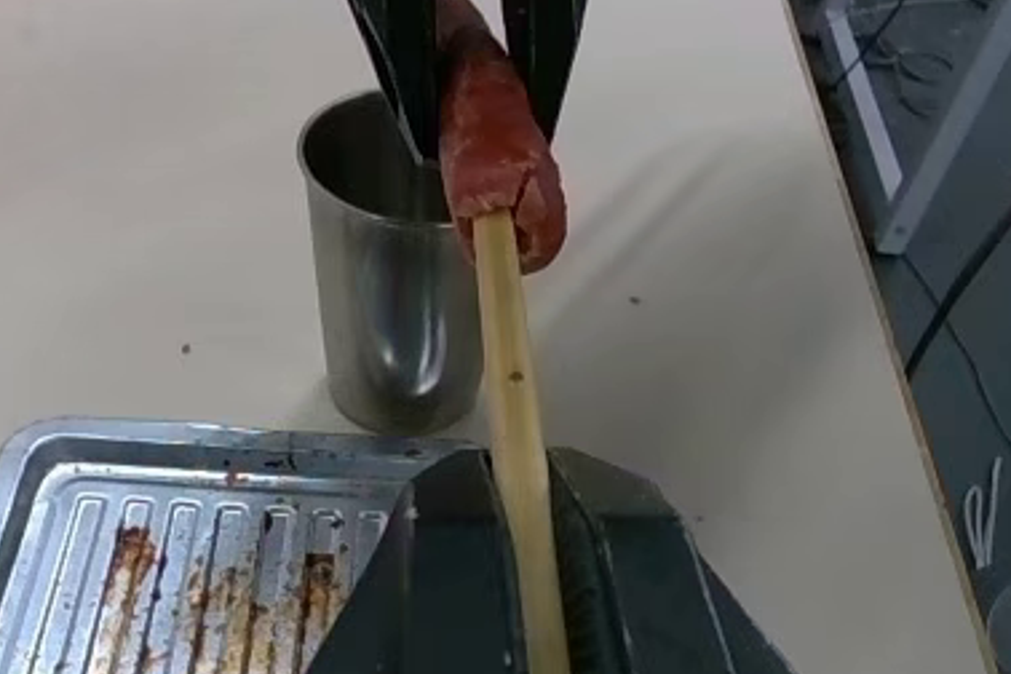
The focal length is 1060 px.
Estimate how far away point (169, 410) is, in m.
0.307
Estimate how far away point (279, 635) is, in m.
0.253
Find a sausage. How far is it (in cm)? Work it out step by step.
Position in the image: (498, 161)
Edge pixels: (439, 135), (530, 113)
Span in pixels = √((530 - 439)² + (135 - 113)²) = 94 px
Physical span ≈ 1.2 cm
Depth = focal length · physical span / span in pixels = 1060 · 1.2 / 94 = 13.5 cm
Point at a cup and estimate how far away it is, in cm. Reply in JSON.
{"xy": [397, 282], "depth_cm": 26.6}
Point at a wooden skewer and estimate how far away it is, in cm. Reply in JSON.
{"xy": [509, 381], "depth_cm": 9.7}
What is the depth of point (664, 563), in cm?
7.2
